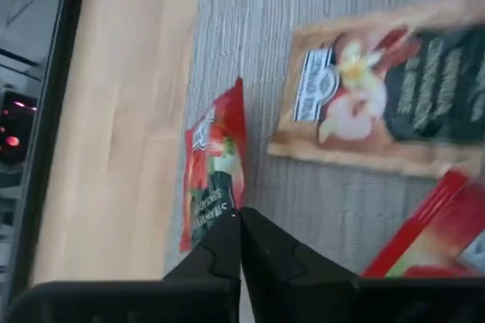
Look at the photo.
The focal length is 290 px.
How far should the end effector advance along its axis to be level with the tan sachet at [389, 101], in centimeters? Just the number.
1.7

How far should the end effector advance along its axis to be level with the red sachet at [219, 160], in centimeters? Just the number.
1.3

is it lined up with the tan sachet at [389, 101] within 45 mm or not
no

